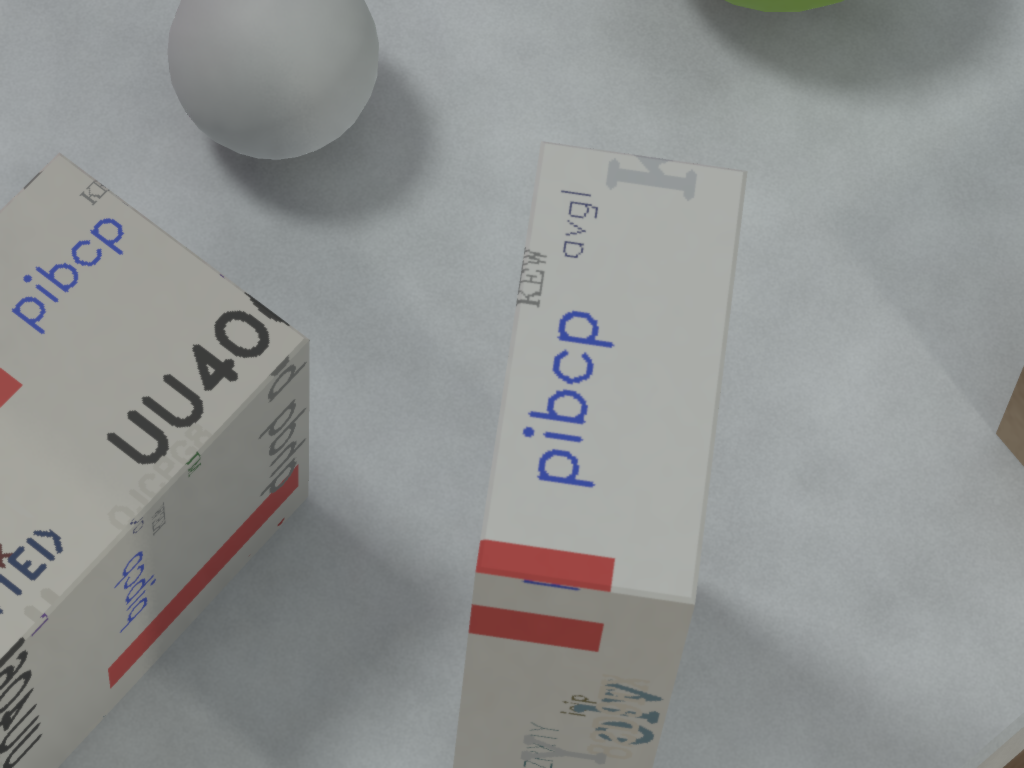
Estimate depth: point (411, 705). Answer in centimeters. Its depth is about 75.4 cm.
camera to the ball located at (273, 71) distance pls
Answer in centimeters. Approximately 77.3 cm.
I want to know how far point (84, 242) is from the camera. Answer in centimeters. I'd say 71.2 cm.
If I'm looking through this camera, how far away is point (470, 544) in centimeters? 77.2 cm or so.
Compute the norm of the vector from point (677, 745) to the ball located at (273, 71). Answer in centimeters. Around 17.2 cm.
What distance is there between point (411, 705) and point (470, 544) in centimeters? About 4.0 cm, straight-line.
